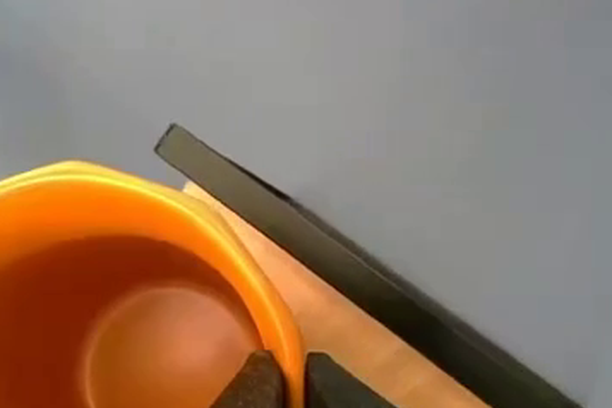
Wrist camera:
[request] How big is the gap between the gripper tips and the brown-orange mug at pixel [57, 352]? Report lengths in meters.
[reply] About 0.069 m.
